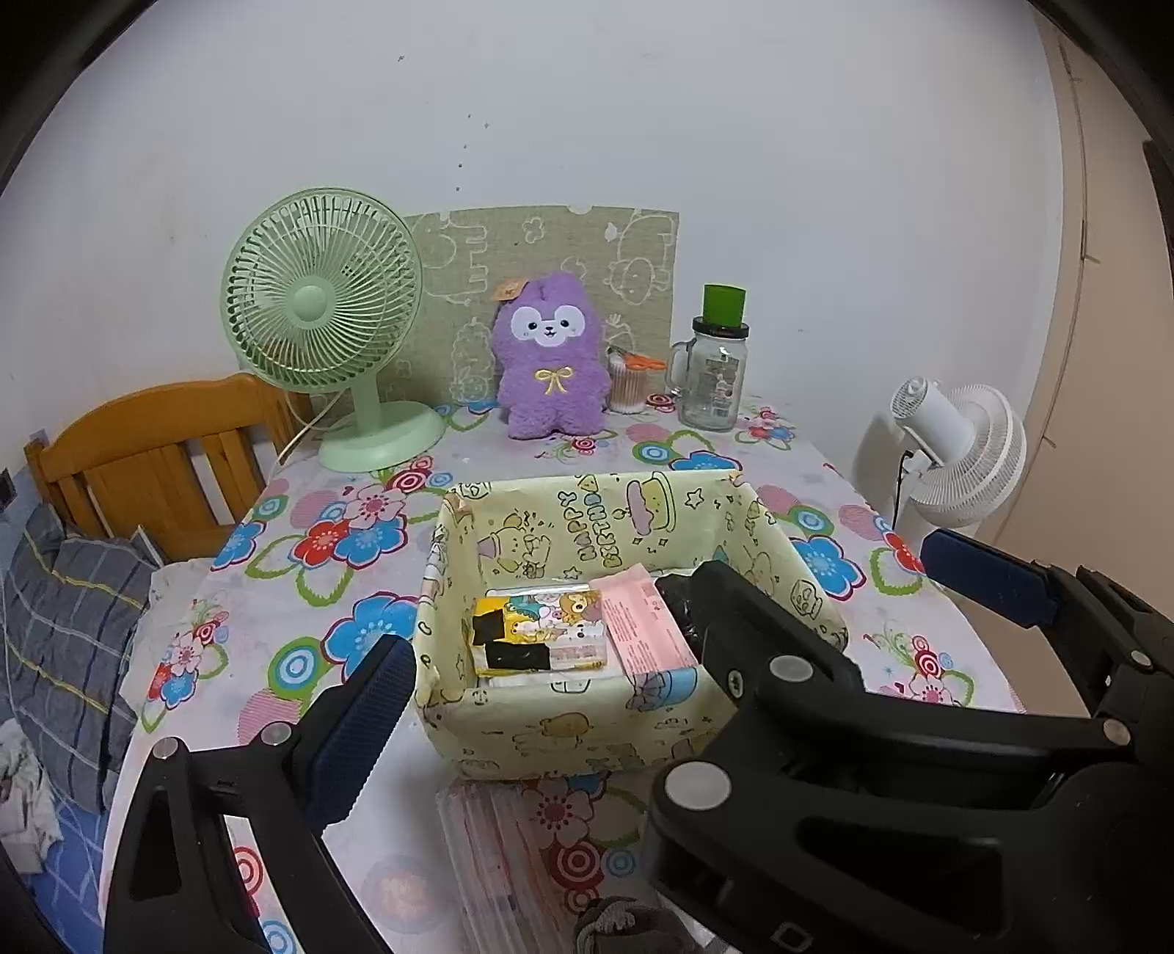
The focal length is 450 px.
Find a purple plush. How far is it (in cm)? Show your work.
Position in the image: (548, 336)
Endpoints: (501, 360), (599, 350)
Size in the image = √((599 − 501)² + (360 − 350)²) = 99 px
Real size ≈ 12.2 cm
Distance from the camera = focal length × real size / size in the image = 450 × 12.2 / 99 = 55.5 cm
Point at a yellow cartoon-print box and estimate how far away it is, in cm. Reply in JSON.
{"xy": [503, 534], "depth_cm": 29.2}
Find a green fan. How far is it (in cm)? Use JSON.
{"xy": [320, 296], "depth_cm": 32.1}
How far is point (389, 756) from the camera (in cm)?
21.9
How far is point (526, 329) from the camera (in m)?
0.51
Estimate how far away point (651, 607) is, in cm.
26.5
